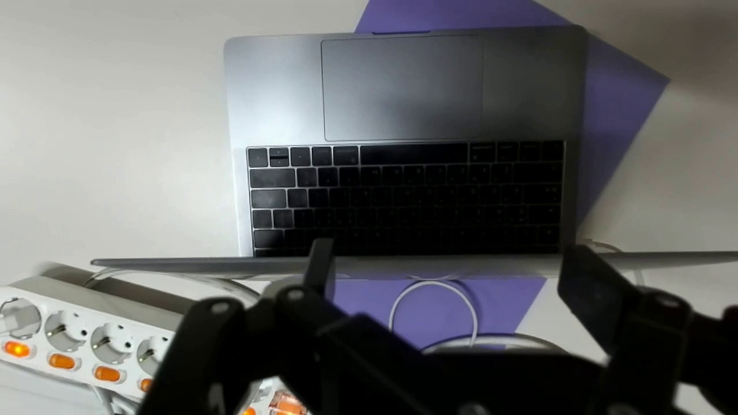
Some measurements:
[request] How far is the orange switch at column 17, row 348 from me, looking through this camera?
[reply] roughly 37.6 cm
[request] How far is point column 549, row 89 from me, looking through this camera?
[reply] roughly 35.9 cm
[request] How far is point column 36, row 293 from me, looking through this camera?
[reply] roughly 37.0 cm
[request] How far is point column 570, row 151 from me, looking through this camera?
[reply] roughly 36.5 cm
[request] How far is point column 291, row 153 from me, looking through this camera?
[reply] roughly 37.6 cm
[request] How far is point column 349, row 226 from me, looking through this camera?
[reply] roughly 38.2 cm
